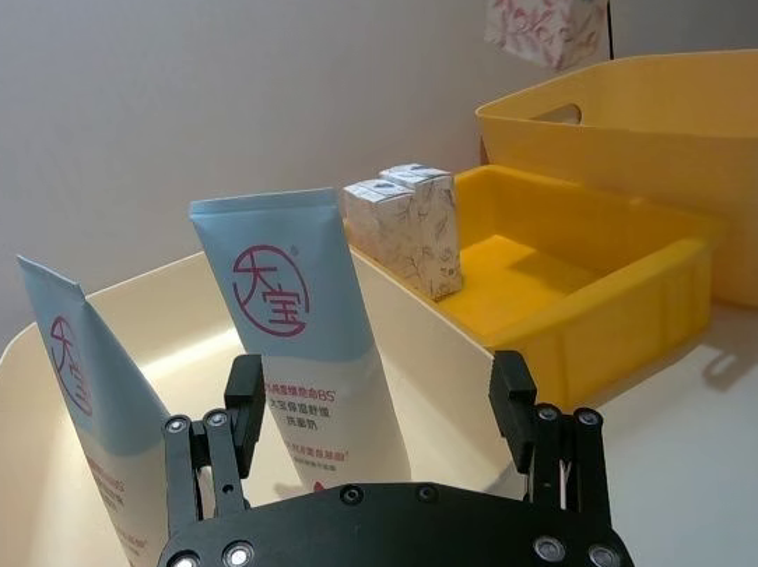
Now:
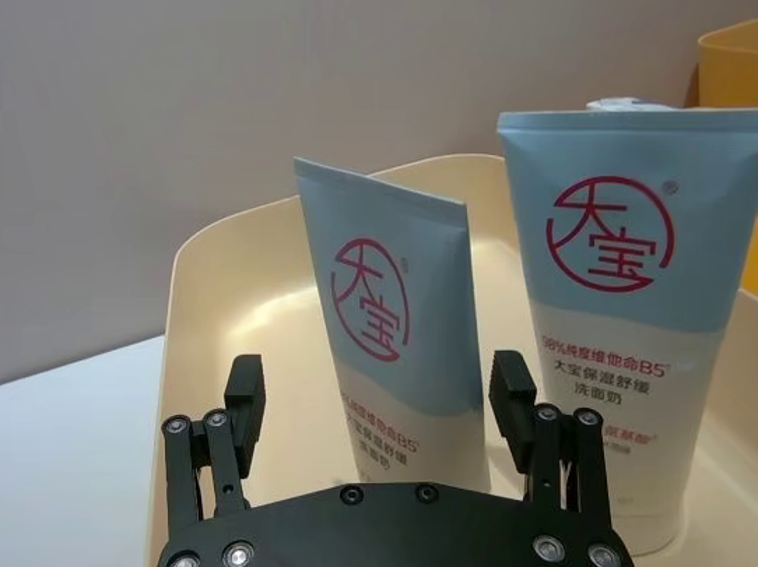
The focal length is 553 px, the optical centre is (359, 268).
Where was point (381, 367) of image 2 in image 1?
[88, 422]
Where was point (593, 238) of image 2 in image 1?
[264, 294]
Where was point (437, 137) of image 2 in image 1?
hidden
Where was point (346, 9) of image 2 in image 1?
[153, 111]
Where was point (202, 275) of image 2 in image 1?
[36, 363]
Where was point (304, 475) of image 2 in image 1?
[114, 540]
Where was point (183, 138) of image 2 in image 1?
[10, 238]
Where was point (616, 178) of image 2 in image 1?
[263, 246]
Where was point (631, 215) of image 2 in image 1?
[280, 274]
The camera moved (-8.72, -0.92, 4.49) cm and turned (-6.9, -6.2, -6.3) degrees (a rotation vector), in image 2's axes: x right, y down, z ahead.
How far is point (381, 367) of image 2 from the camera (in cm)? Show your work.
Match in image 1: (88, 422)
Lens distortion: small
With the camera's turn undone = (88, 422) rotated by (6.9, 6.2, 6.3) degrees = (153, 322)
Disparity in x = 153 - 381 = -228 px
Pixels from centre = 153 - 359 = -206 px
Depth = (focal length × move right - pixels from centre × move ahead) / disparity = (553 × (-8.72) - (-206) × 4.49) / (-228) = (-4822.16 - (-924.94)) / (-228) = -3897.22 / (-228) = 17.1 cm
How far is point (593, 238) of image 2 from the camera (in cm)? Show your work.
Match in image 1: (264, 294)
Lens distortion: small
With the camera's turn undone = (264, 294) rotated by (6.9, 6.2, 6.3) degrees = (326, 220)
Disparity in x = 326 - 593 = -267 px
Pixels from centre = 326 - 359 = -33 px
Depth = (focal length × move right - pixels from centre × move ahead) / disparity = (553 × (-8.72) - (-33) × 4.49) / (-267) = (-4822.16 - (-148.17)) / (-267) = -4673.99 / (-267) = 17.5 cm
